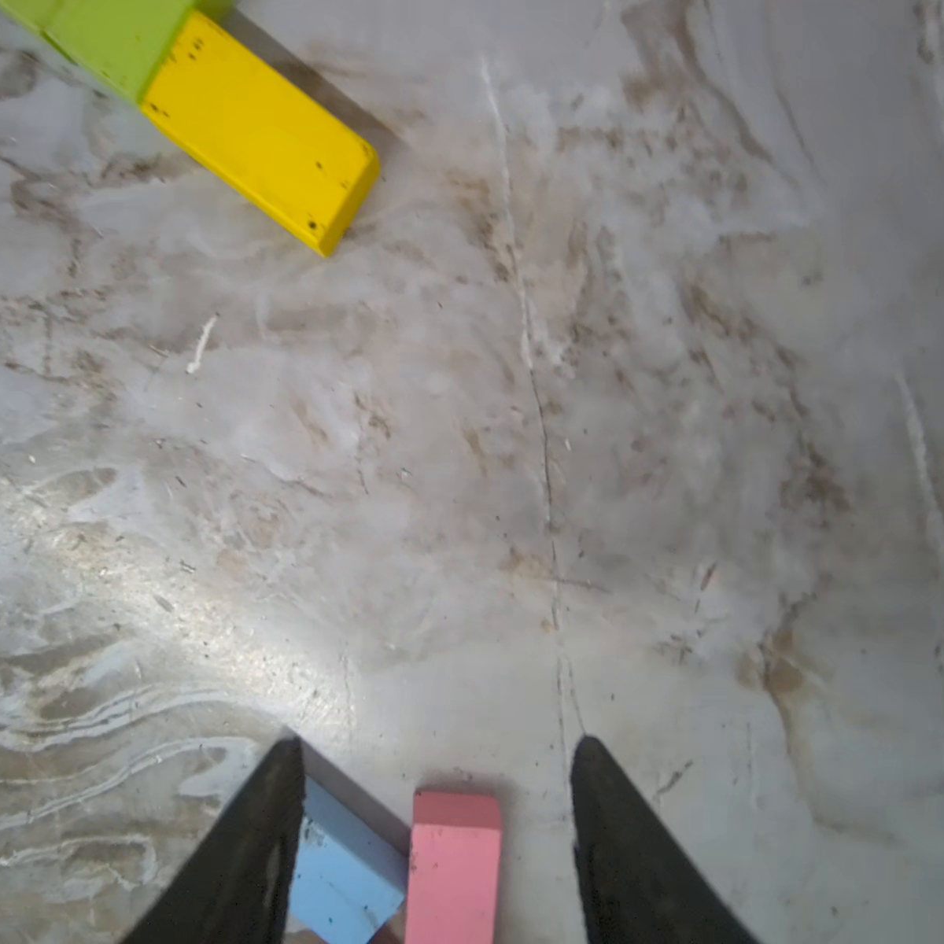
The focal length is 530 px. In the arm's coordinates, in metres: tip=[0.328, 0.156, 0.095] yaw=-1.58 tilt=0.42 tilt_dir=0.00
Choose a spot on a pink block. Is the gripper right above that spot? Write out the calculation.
Pink block: pixel (455, 866)
Going straight down, the gripper lands at: (444, 618)
Gap right in the image ~ 0.005 m
Gap up in the image ~ -0.071 m
Image right, in the arm's axes = (cos(yaw), sin(yaw)) = (cos(-1.58), sin(-1.58)) = (-0.009, -1.000)
Image up, in the arm's axes = (-sin(yaw), cos(yaw)) = (1.000, -0.009)
Move = gap right * image right + gap up * image up = 0.005 * (-0.009, -1.000) + (-0.071) * (1.000, -0.009) = (-0.071, -0.004) m
Goal = tip + move = (0.328, 0.156) + (-0.071, -0.004) = (0.257, 0.152) m
Distance to move = sqrt((-0.071)**2 + (-0.004)**2) = 0.071 m
Lined up (within 0.02 m)? 0.071 >= 0.02, so no
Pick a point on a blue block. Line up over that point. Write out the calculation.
Blue block: pixel (344, 875)
Going straight down, the gripper lands at: (444, 618)
Gap right in the image ~ -0.030 m
Gap up in the image ~ -0.073 m
Image right, in the arm's axes = (cos(yaw), sin(yaw)) = (cos(-1.58), sin(-1.58)) = (-0.009, -1.000)
Image up, in the arm's axes = (-sin(yaw), cos(yaw)) = (1.000, -0.009)
Move = gap right * image right + gap up * image up = -0.030 * (-0.009, -1.000) + (-0.073) * (1.000, -0.009) = (-0.073, 0.031) m
Goal = tip + move = (0.328, 0.156) + (-0.073, 0.031) = (0.255, 0.187) m
Distance to move = sqrt((-0.073)**2 + 0.031**2) = 0.079 m
Lined up before moving (within 0.02 m)? 0.079 >= 0.02, so no
